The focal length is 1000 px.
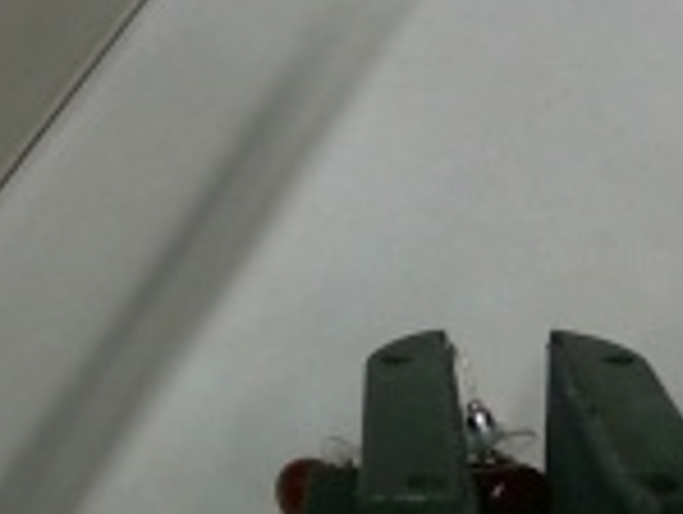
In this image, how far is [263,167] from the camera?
6.35 inches

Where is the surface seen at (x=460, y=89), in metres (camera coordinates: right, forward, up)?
(0.020, 0.165, 0.027)

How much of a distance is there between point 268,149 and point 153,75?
2.4 cm

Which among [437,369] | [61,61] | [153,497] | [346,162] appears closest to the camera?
[437,369]

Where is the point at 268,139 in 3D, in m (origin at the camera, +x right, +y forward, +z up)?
(-0.011, 0.163, 0.018)

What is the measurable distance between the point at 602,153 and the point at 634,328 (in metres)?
0.030

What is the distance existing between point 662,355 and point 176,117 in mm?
86

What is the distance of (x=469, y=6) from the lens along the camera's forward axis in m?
0.171

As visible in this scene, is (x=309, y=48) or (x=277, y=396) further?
(x=309, y=48)

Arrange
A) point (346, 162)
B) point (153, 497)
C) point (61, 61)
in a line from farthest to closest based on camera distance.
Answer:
point (346, 162), point (153, 497), point (61, 61)

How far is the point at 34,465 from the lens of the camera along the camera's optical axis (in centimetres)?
14.4

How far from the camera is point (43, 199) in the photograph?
0.162 metres

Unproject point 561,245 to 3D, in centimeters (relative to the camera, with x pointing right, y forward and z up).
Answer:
(3.4, 15.2, 0.2)

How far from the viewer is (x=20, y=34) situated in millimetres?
109

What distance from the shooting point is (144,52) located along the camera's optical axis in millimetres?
172

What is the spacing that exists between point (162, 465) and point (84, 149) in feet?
0.178

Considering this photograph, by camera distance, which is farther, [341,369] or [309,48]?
[309,48]

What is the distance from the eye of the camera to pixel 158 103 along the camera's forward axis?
6.59 inches

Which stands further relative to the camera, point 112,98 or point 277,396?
point 112,98

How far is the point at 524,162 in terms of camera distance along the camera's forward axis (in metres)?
0.158

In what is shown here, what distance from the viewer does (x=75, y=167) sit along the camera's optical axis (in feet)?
0.537

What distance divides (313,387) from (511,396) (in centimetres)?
2.9

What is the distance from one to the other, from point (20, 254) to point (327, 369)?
0.169 feet
